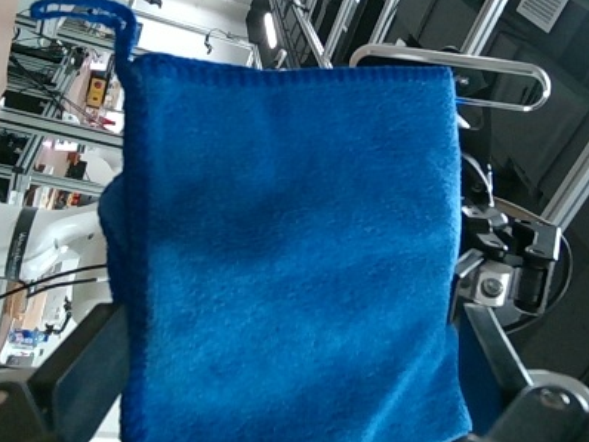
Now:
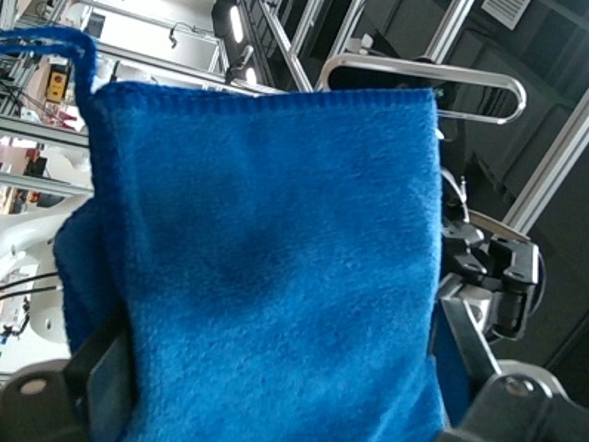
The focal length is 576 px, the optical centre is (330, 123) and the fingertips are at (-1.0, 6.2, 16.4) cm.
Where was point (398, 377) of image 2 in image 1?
[416, 340]
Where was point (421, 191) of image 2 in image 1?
[439, 164]
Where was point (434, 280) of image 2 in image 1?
[454, 250]
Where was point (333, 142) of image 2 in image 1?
[352, 115]
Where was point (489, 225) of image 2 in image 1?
[514, 211]
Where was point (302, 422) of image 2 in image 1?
[321, 374]
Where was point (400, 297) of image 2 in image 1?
[419, 264]
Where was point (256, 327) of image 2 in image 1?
[267, 277]
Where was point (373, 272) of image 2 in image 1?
[393, 238]
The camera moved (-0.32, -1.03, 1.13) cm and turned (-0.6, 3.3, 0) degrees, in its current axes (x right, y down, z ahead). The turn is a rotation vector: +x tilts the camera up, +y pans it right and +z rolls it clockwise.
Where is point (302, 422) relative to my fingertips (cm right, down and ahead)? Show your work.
Same point in image 1: (321, 374)
Lens distortion: small
Corrected for the turn = (321, 374) rotated by (0.6, -3.3, 0) degrees = (288, 367)
Disparity in y = 367 - 422 = -55 px
Pixels from centre = 367 - 123 = 244 px
Depth = (focal length · move down - pixels from centre · move ahead) / disparity = (576 · (-1.03) - 244 · 1.13) / (-55) = (-593.28 - 275.72) / (-55) = -869 / (-55) = 15.8 cm
Right of the camera = (x - centre x) · depth / focal length = (302 - 330) · 15.8 / 576 = -0.8 cm
Down from the camera = (y - centre y) · depth / focal length = (422 - 123) · 15.8 / 576 = 8.2 cm
From the fingertips = (right, down, depth) - fingertips = (-0.8, 8.2, 15.8) - (-1.0, 6.2, 16.4) = (0.2, 2.0, -0.6) cm
Would the fingertips close on that exact spot? no
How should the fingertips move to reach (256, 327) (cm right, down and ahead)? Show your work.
Same point in image 1: (267, 277)
Lens distortion: small
Corrected for the turn = (267, 277) rotated by (0.6, -3.3, 0) degrees = (233, 272)
Disparity in y = 272 - 327 = -55 px
Pixels from centre = 272 - 123 = 149 px
Depth = (focal length · move down - pixels from centre · move ahead) / disparity = (576 · (-1.03) - 149 · 1.13) / (-55) = (-593.28 - 168.37) / (-55) = -761.65 / (-55) = 13.8 cm
Right of the camera = (x - centre x) · depth / focal length = (256 - 330) · 13.8 / 576 = -1.8 cm
Down from the camera = (y - centre y) · depth / focal length = (327 - 123) · 13.8 / 576 = 4.9 cm
From the fingertips = (right, down, depth) - fingertips = (-1.8, 4.9, 13.8) - (-1.0, 6.2, 16.4) = (-0.8, -1.3, -2.6) cm
Would the fingertips close on that exact spot? maybe
